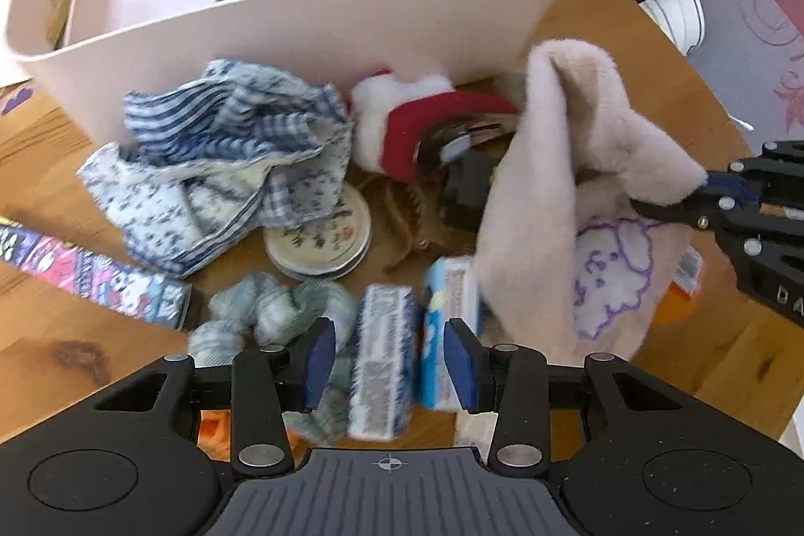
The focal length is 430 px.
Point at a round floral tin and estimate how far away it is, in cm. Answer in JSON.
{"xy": [320, 235], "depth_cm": 21.5}
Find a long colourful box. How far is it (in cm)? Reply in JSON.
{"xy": [82, 270], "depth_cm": 18.7}
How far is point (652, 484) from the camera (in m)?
0.049
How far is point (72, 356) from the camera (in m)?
0.185
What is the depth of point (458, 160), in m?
0.211
